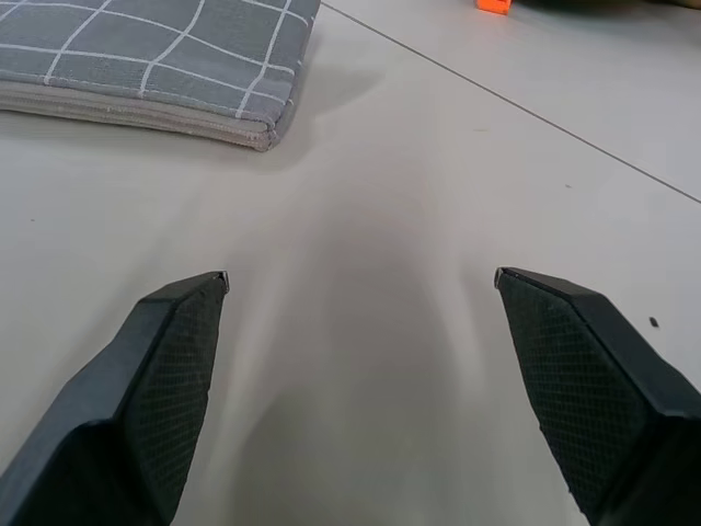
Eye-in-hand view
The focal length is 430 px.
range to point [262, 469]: 96 mm
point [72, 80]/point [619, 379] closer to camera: point [619, 379]
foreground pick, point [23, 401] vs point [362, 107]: point [23, 401]
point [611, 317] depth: 69 mm
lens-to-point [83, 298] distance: 119 mm
